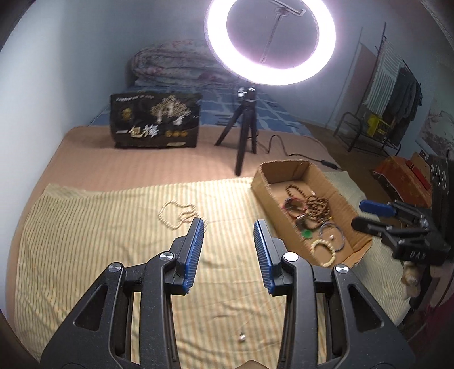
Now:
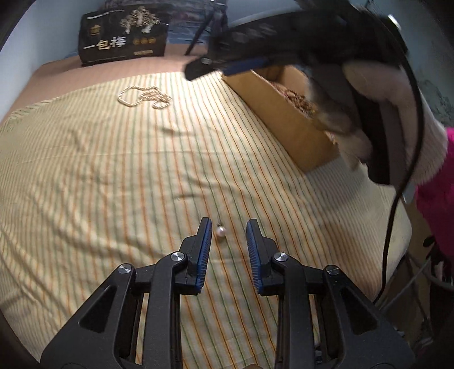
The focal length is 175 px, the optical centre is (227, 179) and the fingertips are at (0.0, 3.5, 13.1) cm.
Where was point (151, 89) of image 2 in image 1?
[188, 207]
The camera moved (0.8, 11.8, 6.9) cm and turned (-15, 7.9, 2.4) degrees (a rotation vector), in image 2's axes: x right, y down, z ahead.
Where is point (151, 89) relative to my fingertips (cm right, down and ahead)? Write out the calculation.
In image 1: (188, 207)
Lens distortion: too large to triangulate
Depth by eye ≈ 23.6 cm
Right of the camera ≈ -12.3 cm
Down from the camera ≈ -14.5 cm
From the fingertips = (right, down, depth) - fingertips = (-12.3, -14.5, 23.6) - (0.0, 3.5, 13.1) = (-12.3, -18.0, 10.5) cm
Would closing now pinch that exact spot? no
